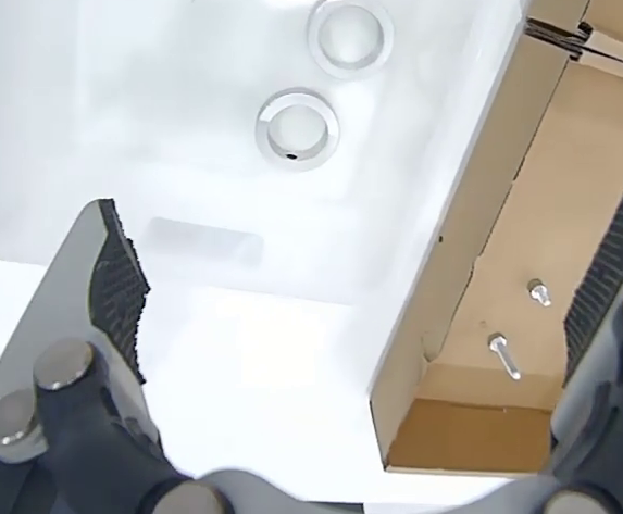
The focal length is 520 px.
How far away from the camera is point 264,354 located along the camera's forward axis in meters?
0.424

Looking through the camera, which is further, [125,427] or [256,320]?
[256,320]

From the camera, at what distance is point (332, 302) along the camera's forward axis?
0.400 meters

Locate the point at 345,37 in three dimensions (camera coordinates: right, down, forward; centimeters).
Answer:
(1.6, -12.5, 28.7)

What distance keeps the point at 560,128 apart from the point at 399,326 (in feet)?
0.625

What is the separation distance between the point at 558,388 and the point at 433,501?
0.586 feet

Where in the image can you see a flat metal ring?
(298,127)

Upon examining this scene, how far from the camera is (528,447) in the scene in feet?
1.448

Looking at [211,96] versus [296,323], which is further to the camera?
[296,323]

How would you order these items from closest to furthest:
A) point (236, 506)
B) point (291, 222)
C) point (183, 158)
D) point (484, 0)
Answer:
point (236, 506) < point (484, 0) < point (183, 158) < point (291, 222)

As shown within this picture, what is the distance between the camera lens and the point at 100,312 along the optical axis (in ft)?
0.340

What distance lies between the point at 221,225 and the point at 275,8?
14.5cm

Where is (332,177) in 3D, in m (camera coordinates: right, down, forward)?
(0.011, -0.051, 0.340)

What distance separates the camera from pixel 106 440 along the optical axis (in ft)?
0.259

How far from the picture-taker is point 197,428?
0.465 meters

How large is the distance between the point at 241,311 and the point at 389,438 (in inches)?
5.58

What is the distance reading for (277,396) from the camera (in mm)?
450

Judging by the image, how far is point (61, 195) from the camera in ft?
1.112
